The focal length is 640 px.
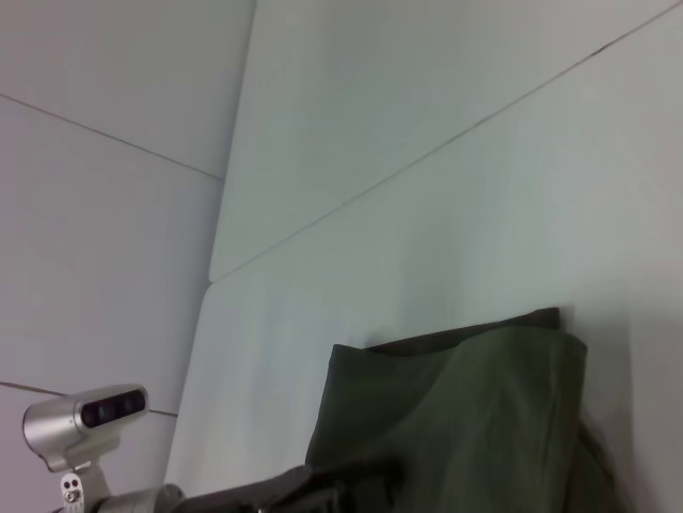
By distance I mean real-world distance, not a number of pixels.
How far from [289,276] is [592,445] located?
456 millimetres

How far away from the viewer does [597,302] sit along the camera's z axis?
37.0cm

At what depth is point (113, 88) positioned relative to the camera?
41.28 inches

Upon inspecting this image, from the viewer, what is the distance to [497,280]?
1.456 feet

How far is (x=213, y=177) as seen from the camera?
1110 millimetres

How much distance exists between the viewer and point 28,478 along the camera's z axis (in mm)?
856

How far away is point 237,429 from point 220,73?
0.677 metres

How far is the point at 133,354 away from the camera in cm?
96.7

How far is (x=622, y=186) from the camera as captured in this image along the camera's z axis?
1.245 feet

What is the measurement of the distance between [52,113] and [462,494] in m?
0.874

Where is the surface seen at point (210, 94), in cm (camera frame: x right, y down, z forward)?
(-24.2, -28.9, 114.3)

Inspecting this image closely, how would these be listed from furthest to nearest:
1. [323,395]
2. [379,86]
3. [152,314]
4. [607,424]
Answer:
[152,314] → [379,86] → [323,395] → [607,424]

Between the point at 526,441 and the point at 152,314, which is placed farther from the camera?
the point at 152,314

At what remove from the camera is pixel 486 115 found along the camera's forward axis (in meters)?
0.512

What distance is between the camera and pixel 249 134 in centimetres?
104.5

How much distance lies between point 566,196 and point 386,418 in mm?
202

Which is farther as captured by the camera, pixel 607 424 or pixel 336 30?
pixel 336 30

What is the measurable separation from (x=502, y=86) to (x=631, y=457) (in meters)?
0.295

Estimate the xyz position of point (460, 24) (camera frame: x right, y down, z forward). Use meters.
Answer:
(0.101, -0.211, 0.585)

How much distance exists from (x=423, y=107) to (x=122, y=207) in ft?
1.940

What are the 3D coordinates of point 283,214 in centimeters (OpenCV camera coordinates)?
(-8.2, -5.6, 81.8)

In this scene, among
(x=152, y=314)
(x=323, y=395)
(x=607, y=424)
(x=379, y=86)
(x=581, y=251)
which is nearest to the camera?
(x=607, y=424)

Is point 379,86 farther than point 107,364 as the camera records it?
No
